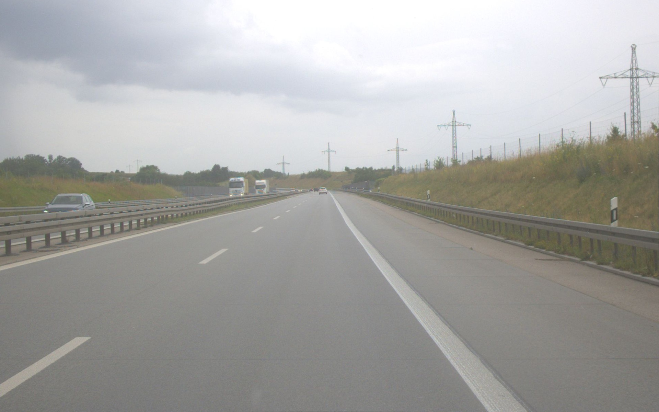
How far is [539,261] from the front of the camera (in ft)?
81.0

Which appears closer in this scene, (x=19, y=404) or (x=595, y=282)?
(x=19, y=404)

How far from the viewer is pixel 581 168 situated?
41643mm

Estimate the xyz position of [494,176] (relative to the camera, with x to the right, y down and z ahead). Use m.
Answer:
(9.15, -1.34, 64.29)

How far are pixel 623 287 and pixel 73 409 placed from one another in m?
12.0

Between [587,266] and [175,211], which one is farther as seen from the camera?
[175,211]

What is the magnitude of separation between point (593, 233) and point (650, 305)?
934 cm

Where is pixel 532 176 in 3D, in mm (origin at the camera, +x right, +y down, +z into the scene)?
(9011, -1106, 51550)

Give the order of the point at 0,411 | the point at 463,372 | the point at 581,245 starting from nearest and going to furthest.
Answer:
the point at 0,411 < the point at 463,372 < the point at 581,245

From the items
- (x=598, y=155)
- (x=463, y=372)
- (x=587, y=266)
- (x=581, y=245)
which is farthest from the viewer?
(x=598, y=155)

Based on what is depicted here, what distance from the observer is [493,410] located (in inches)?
320

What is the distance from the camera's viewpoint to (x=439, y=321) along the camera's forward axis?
44.3 ft

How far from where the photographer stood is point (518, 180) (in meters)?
55.3

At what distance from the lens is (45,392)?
8.78m

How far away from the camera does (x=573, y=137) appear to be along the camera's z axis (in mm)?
45883

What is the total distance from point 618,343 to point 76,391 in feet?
18.2

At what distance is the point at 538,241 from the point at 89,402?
22965mm

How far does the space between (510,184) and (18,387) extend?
48.4 m

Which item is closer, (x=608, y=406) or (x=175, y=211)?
(x=608, y=406)

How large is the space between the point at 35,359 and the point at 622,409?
5.13 metres

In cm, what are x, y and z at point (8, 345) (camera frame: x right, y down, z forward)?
(-308, 138, 1137)

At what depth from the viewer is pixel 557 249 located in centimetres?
2763

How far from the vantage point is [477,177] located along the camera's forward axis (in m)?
71.6
